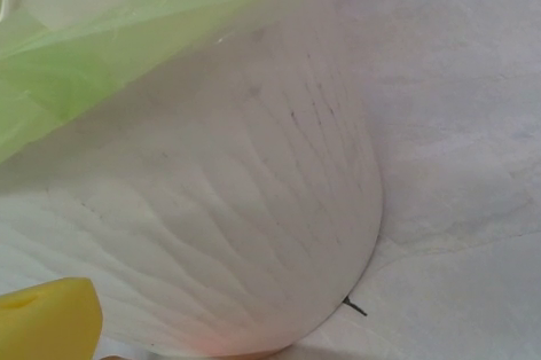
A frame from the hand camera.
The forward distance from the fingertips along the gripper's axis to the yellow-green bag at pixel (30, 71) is 1.7 centimeters.
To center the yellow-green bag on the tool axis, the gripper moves 5.9 centimeters to the left and 4.3 centimeters up.
